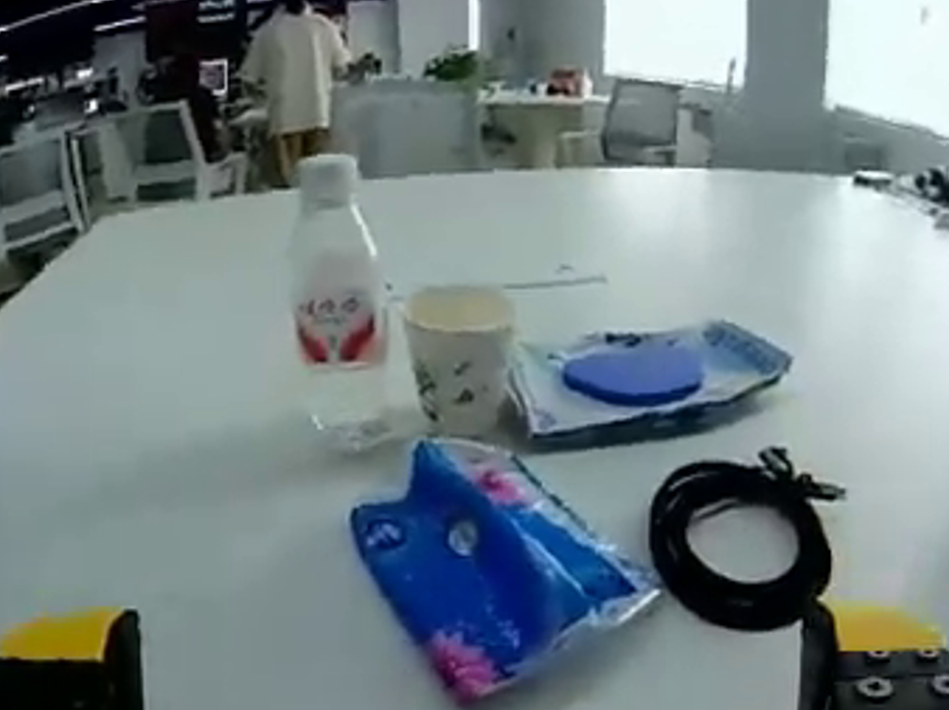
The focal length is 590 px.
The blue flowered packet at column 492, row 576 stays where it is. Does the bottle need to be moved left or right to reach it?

right

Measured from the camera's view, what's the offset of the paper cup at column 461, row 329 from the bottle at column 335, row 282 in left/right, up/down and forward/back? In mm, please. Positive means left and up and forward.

-68, -25, 16

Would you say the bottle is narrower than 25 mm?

no

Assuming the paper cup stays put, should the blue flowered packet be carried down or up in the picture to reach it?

up

